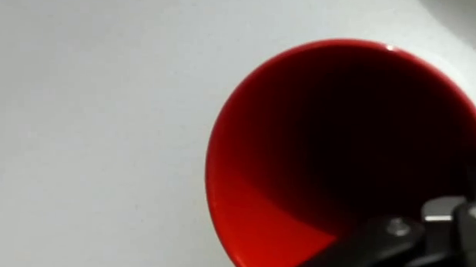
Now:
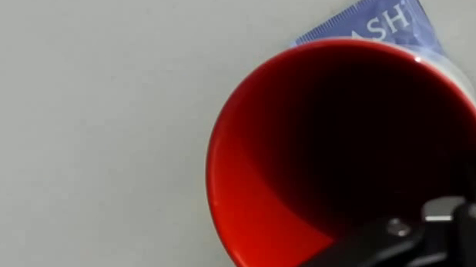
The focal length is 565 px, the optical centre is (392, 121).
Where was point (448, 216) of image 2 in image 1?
on the gripper
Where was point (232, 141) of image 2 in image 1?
moved
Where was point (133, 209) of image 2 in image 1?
out of view
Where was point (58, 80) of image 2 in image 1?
out of view
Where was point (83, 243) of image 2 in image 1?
out of view
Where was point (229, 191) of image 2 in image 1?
moved
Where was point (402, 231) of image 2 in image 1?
on the gripper
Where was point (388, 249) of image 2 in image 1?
on the gripper
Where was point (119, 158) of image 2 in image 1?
out of view
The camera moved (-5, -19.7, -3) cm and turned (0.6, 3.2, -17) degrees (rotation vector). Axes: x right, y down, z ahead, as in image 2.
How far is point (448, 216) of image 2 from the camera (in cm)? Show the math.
In image 1: it moves with the camera, so can't triangulate
Depth ≈ 13.6 cm
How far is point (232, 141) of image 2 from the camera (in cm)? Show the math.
In image 1: it moved, so can't triangulate
Depth ≈ 17.7 cm
